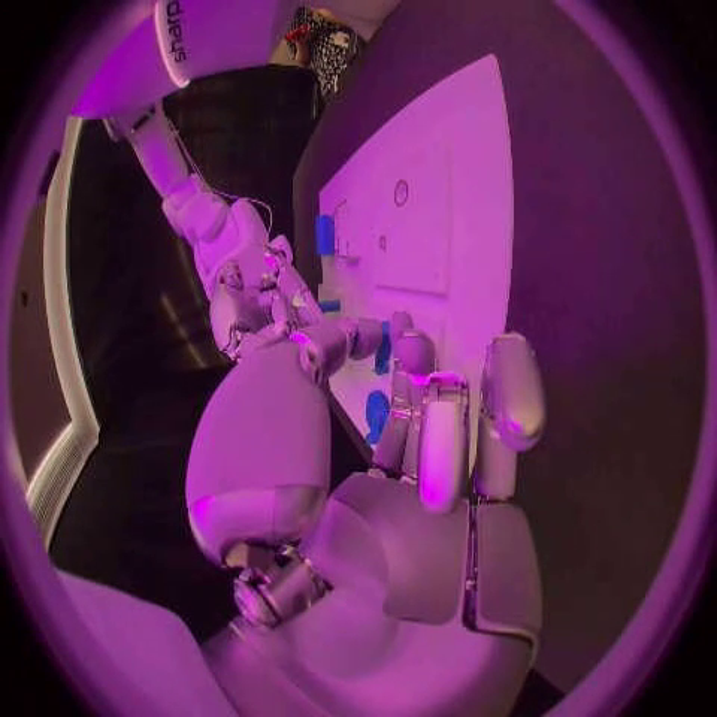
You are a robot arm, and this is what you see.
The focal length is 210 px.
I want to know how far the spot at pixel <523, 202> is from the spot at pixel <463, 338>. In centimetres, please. 9.6 centimetres
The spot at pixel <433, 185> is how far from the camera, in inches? 5.6 inches
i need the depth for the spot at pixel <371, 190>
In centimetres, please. 22.2 centimetres
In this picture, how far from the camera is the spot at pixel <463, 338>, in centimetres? 15.4 centimetres
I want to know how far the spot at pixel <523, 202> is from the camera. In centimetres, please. 8.9 centimetres
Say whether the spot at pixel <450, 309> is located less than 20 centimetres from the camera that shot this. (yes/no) Yes
